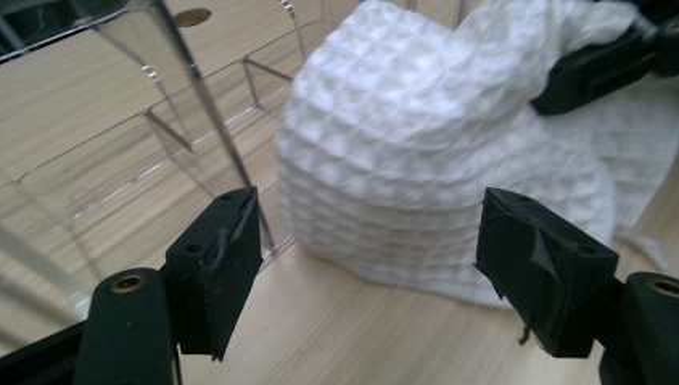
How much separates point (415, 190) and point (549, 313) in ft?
0.24

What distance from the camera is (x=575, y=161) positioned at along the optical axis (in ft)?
0.50

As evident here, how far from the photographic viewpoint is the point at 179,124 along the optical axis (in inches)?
11.09

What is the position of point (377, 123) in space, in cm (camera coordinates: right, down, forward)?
(1.4, -2.6, 13.2)

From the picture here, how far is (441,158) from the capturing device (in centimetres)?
13.4

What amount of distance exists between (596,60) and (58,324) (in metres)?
0.28

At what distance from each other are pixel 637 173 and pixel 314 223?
0.513 feet

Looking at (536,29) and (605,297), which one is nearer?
(605,297)

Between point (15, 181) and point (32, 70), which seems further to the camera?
point (32, 70)

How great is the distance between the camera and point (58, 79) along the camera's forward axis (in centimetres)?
34.1

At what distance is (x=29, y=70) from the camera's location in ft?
1.17

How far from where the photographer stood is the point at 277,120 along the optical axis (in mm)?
277

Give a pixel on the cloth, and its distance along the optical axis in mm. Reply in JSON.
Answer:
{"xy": [417, 145], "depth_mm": 130}

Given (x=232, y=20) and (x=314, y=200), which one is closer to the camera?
(x=314, y=200)

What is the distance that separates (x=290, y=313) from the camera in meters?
0.18

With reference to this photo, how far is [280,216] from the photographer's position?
216 mm

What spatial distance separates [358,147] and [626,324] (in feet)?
0.32

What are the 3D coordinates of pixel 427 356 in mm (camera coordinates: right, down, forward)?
(40, 76, 160)
